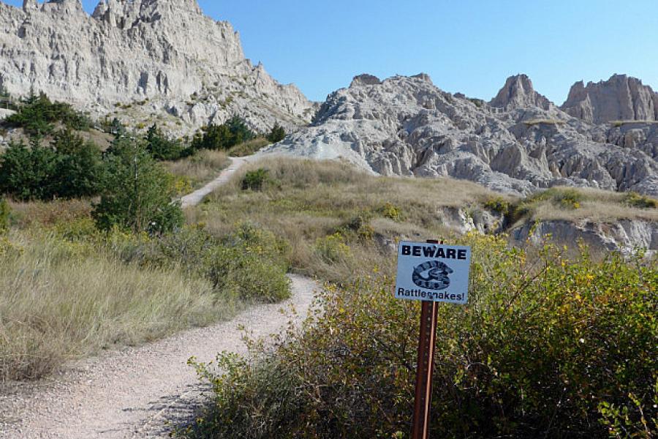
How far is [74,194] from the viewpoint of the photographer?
20.0m

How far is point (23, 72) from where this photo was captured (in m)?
56.2

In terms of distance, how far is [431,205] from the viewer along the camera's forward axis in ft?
57.8

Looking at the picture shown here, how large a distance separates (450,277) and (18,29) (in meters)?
74.7

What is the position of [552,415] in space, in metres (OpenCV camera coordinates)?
(1.25, 1.10, 2.50)

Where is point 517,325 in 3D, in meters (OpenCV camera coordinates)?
(1.14, 0.64, 2.71)

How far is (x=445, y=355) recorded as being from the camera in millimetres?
2785

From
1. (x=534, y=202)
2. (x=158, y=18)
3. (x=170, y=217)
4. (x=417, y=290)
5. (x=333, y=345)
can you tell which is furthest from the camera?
(x=158, y=18)

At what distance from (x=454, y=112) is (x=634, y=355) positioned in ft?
129

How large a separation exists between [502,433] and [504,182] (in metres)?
26.7

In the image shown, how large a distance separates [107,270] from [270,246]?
496 cm

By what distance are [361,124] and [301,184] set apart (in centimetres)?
1259

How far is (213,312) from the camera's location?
253 inches

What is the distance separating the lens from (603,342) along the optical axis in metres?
2.47

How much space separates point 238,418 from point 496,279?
2.11 m

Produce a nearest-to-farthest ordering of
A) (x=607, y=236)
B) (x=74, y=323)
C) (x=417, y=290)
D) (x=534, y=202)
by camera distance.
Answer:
(x=417, y=290) < (x=74, y=323) < (x=607, y=236) < (x=534, y=202)

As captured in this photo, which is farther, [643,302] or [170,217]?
[170,217]

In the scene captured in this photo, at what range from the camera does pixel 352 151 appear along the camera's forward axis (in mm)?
29828

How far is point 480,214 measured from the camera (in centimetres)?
1870

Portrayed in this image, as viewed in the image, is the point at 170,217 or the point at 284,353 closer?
the point at 284,353

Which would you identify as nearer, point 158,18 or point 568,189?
point 568,189

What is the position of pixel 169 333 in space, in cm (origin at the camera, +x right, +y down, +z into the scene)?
(-197, 141, 553)

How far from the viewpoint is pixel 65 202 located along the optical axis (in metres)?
17.4
